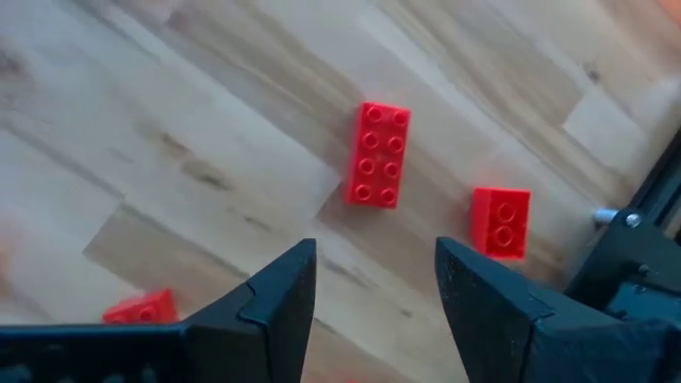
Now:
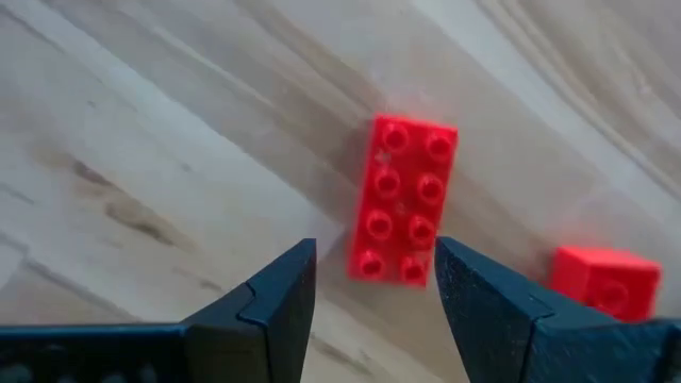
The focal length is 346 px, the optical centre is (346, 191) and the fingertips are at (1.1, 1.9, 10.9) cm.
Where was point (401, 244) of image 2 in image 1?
[380, 178]
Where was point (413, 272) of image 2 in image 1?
[388, 196]
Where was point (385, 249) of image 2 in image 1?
[370, 181]
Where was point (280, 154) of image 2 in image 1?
[302, 131]
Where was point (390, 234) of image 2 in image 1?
[373, 171]
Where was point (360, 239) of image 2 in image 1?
[355, 176]
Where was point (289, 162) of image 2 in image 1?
[307, 135]
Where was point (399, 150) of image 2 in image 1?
[377, 120]
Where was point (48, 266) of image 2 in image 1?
[137, 208]
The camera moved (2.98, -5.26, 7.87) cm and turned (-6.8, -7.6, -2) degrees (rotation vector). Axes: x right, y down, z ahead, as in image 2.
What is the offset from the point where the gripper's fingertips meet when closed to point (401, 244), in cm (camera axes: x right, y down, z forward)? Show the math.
Match in image 1: (380, 178)
Lens distortion: small
With the camera's turn undone = (380, 178) rotated by (6.8, 7.6, 2) degrees = (429, 138)
Disparity in y = 138 - 244 = -106 px
Pixels from centre = 138 - 191 = -53 px
Depth = (focal length × move down - pixels from centre × move ahead) / disparity = (346 × (-5.26) - (-53) × 7.87) / (-106) = (-1819.96 - (-417.11)) / (-106) = -1402.85 / (-106) = 13.2 cm
Right of the camera = (x - centre x) × depth / focal length = (401 - 346) × 13.2 / 346 = 2.1 cm
Down from the camera = (y - centre y) × depth / focal length = (244 - 191) × 13.2 / 346 = 2.0 cm
From the fingertips = (right, down, depth) - fingertips = (2.1, 2.0, 13.2) - (1.1, 1.9, 10.9) = (1.0, 0.1, 2.3) cm
Between the fingers? no
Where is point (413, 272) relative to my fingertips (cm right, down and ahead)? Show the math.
Match in image 1: (388, 196)
Lens distortion: small
With the camera's turn undone = (388, 196) rotated by (6.8, 7.6, 2) degrees = (437, 157)
Disparity in y = 157 - 272 = -115 px
Pixels from centre = 157 - 191 = -34 px
Depth = (focal length × move down - pixels from centre × move ahead) / disparity = (346 × (-5.26) - (-34) × 7.87) / (-115) = (-1819.96 - (-267.58)) / (-115) = -1552.38 / (-115) = 13.5 cm
Right of the camera = (x - centre x) × depth / focal length = (413 - 346) × 13.5 / 346 = 2.6 cm
Down from the camera = (y - centre y) × depth / focal length = (272 - 191) × 13.5 / 346 = 3.2 cm
From the fingertips = (right, down, depth) - fingertips = (2.6, 3.2, 13.5) - (1.1, 1.9, 10.9) = (1.5, 1.3, 2.6) cm
Between the fingers? no
